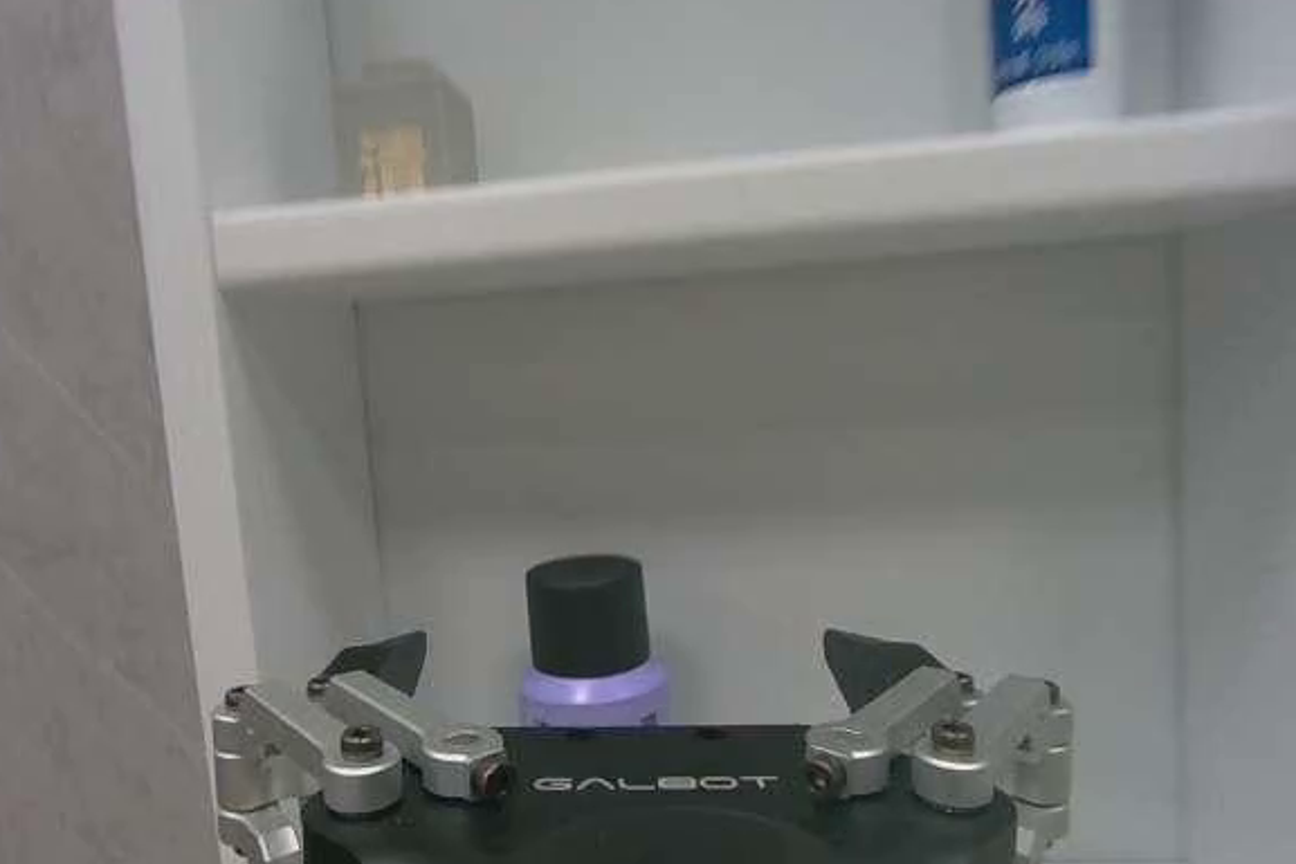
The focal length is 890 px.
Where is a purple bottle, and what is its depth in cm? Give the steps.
Pixel: (594, 676)
Edges: (531, 640), (648, 640)
Size in pixels = 648 - 531 = 117 px
Physical size ≈ 3.3 cm
Distance = focal length × physical size / size in pixels = 890 × 3.3 / 117 = 25.1 cm
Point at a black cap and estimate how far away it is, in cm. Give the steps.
Pixel: (585, 598)
Edges: (528, 622), (644, 611)
Size in pixels = √((644 - 528)² + (622 - 611)²) = 117 px
Physical size ≈ 3.3 cm
Distance = focal length × physical size / size in pixels = 890 × 3.3 / 117 = 25.1 cm
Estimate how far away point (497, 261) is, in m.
0.21
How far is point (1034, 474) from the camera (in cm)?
27.7
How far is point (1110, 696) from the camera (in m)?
0.28
